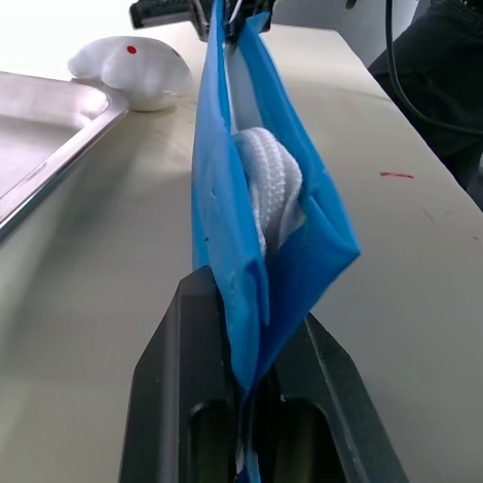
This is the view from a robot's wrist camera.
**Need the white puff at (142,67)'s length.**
Maybe 6.9 centimetres.

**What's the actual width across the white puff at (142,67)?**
Somewhere near 4.1 centimetres.

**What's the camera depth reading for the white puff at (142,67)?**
That's 26.0 centimetres.

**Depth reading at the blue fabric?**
Roughly 6.3 centimetres.

